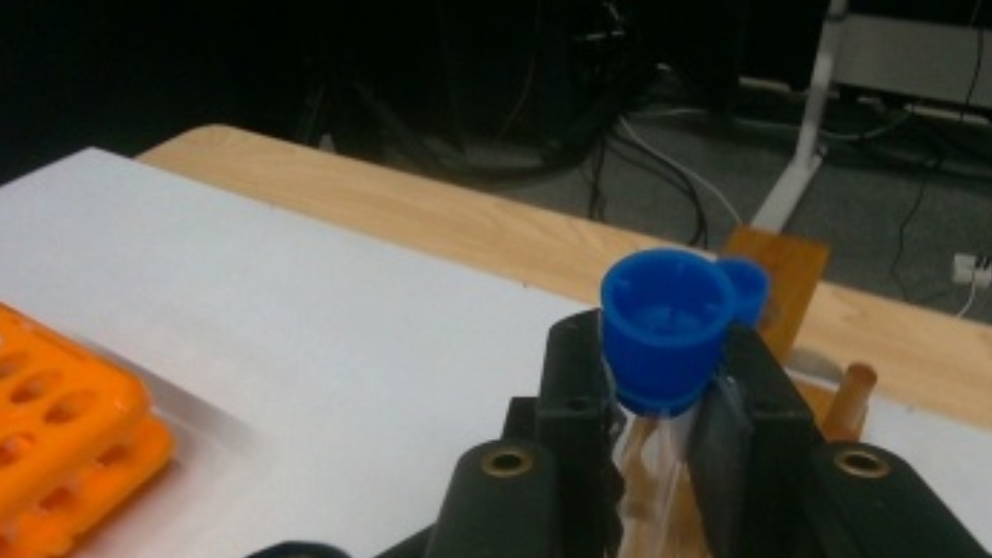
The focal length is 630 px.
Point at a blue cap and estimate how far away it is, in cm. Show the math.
Position in the image: (668, 291)
Edges: (668, 248), (668, 412)
Span in pixels = 412 - 248 = 164 px
Real span ≈ 2.1 cm
Depth = focal length · real span / span in pixels = 630 · 2.1 / 164 = 8.1 cm
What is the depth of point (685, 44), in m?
1.719
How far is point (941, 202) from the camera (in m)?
1.506
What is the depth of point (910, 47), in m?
1.335
